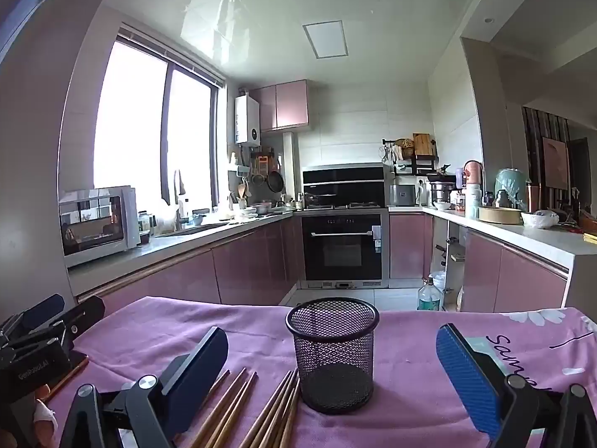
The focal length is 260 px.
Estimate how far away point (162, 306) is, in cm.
46.1
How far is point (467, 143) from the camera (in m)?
1.67
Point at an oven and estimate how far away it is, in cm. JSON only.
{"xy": [346, 244], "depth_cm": 242.8}
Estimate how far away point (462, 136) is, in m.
1.74
